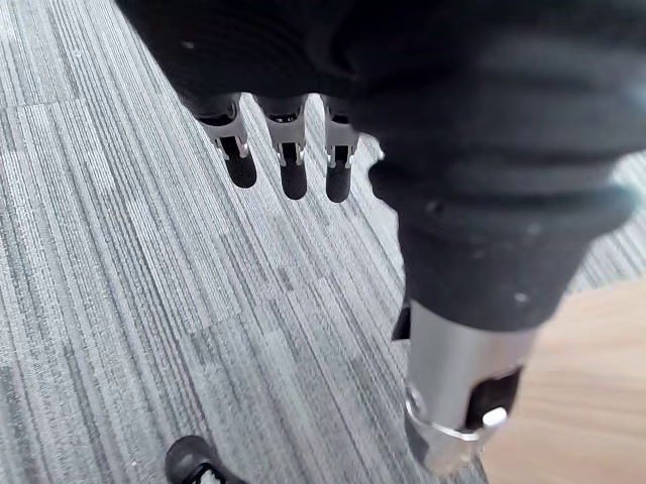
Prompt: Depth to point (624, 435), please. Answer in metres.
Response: 0.318 metres, roughly.

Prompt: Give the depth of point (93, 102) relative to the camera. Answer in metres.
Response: Approximately 0.558 metres.

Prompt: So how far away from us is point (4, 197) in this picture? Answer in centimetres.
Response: About 45.6 centimetres from the camera.

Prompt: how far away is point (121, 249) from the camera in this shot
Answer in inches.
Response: 19.2 inches.

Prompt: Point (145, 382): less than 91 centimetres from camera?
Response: yes

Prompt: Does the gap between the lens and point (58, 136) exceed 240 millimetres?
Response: yes

